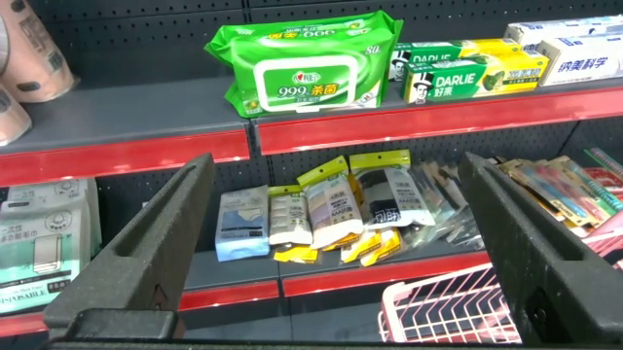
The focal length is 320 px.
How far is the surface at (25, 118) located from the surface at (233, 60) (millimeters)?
I get 301 mm.
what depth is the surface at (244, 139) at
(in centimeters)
Roughly 41.2 cm.
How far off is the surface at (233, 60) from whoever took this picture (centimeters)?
The depth is 34.5 cm.
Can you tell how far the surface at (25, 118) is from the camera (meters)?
Somewhere near 0.418 m.
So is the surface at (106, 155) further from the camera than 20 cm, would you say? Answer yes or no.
yes
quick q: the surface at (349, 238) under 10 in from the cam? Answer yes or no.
no
